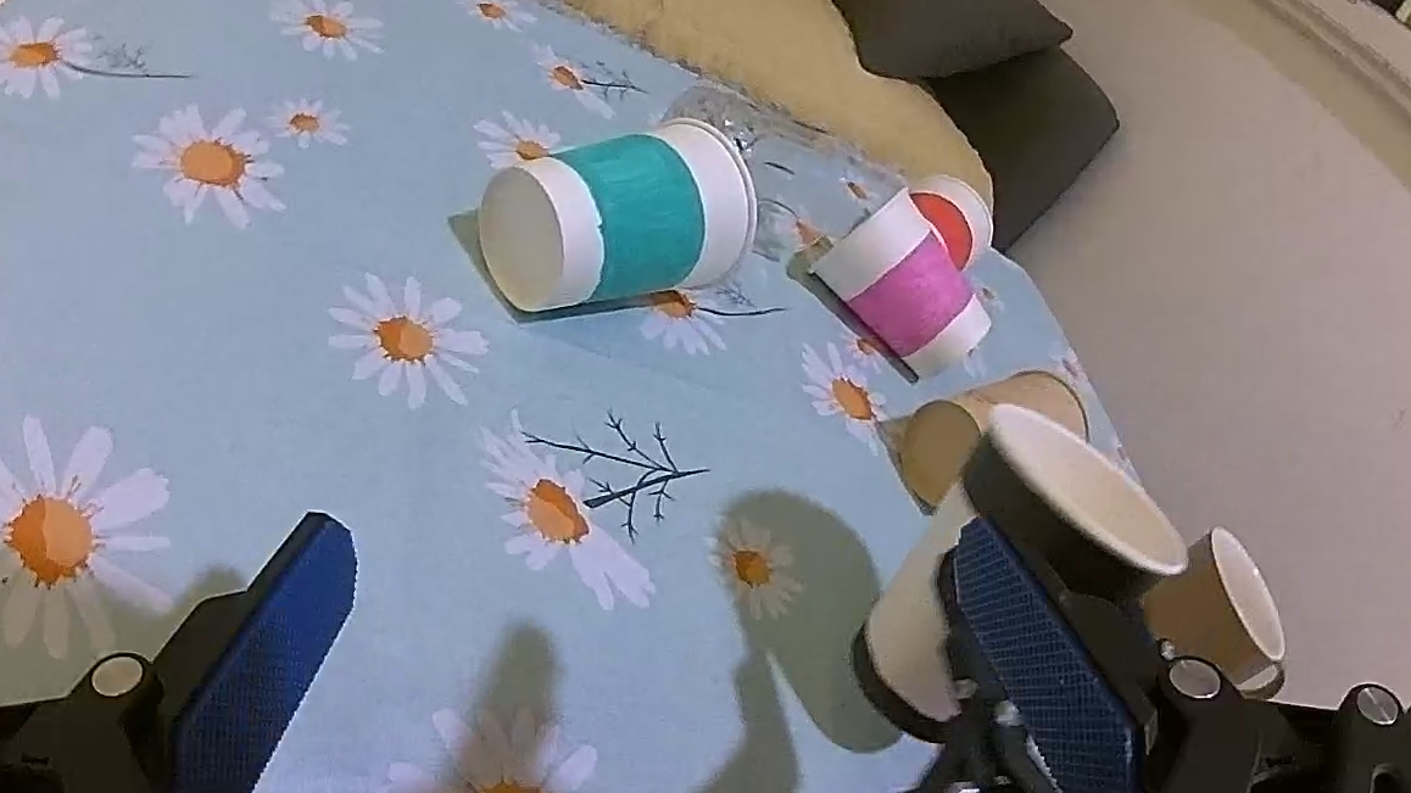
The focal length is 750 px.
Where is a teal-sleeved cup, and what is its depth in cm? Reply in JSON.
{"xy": [640, 213], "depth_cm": 27.2}
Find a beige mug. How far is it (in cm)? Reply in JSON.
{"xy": [1221, 614], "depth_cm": 31.5}
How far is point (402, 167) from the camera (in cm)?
30.3
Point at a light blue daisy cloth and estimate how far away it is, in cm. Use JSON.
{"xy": [132, 290], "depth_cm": 19.2}
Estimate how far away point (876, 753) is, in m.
0.223
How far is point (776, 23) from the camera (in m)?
0.923
